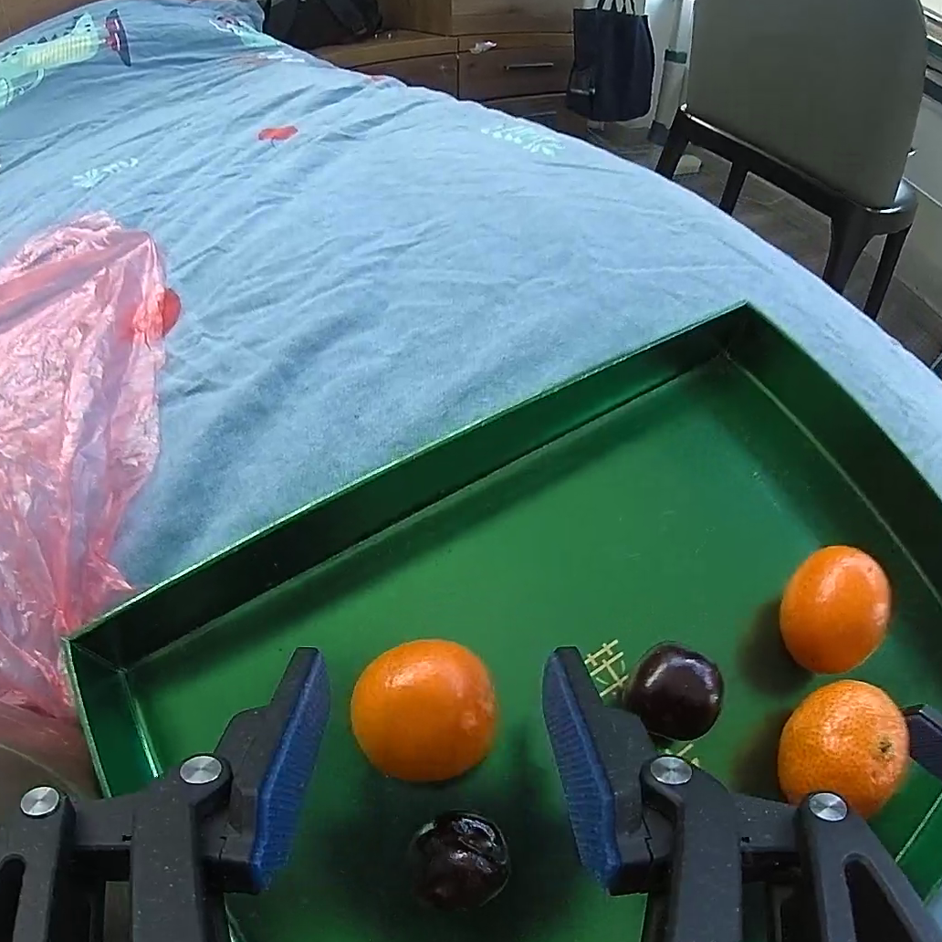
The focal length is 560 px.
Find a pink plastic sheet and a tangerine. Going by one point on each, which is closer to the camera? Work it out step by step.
Pink plastic sheet: at (5, 456), depth ≈ 20.6 cm
Tangerine: at (425, 711), depth ≈ 13.2 cm
Depths: 13.2 < 20.6
Answer: tangerine
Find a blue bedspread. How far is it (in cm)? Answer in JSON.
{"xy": [390, 262], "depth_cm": 27.7}
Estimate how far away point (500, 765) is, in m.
0.153
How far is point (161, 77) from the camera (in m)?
0.663
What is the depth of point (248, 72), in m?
0.637
